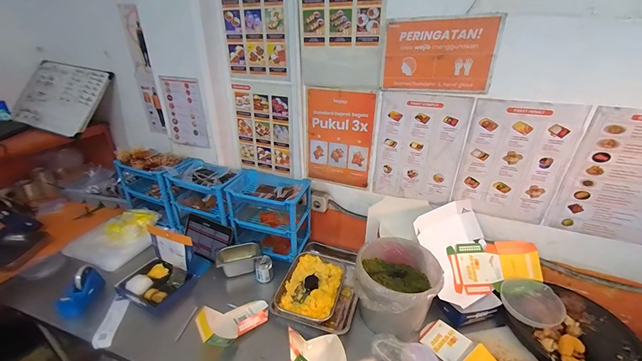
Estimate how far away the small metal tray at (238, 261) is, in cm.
111.5
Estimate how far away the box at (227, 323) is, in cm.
88.6
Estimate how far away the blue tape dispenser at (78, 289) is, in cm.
95.9
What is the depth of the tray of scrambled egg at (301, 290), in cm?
103.1
